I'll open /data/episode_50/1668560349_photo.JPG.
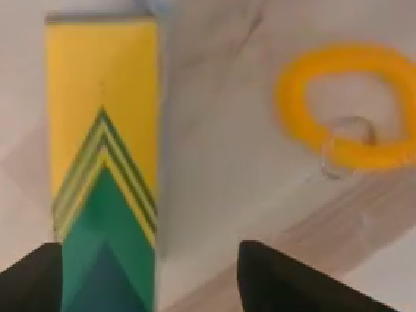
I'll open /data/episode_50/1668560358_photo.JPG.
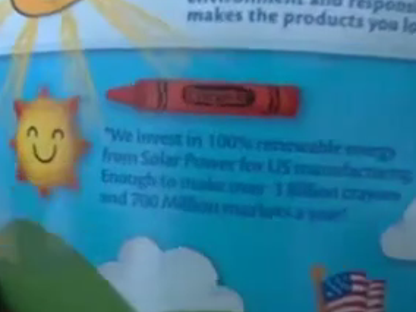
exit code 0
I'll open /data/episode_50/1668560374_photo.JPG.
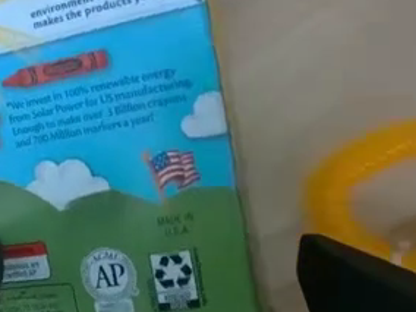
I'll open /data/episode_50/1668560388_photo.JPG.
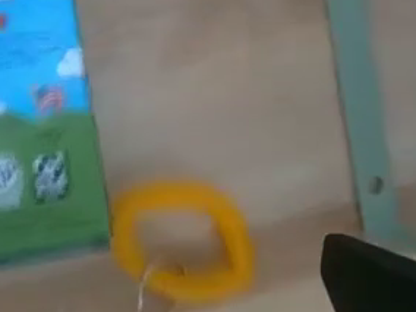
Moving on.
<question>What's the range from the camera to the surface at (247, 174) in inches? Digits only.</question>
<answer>7.7</answer>
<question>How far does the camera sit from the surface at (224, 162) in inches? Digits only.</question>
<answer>7.5</answer>
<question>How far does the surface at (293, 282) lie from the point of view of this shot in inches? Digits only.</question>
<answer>8.1</answer>
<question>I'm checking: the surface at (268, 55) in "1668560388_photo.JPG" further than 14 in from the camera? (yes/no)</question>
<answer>No</answer>
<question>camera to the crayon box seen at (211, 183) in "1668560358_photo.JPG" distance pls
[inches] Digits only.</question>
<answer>2.4</answer>
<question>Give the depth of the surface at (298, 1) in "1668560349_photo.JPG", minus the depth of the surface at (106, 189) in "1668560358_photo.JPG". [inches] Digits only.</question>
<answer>4.7</answer>
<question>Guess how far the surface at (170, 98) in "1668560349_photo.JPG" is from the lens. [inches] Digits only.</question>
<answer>7.4</answer>
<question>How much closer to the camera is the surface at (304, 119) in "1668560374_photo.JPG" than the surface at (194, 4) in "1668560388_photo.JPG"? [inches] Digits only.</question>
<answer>1.9</answer>
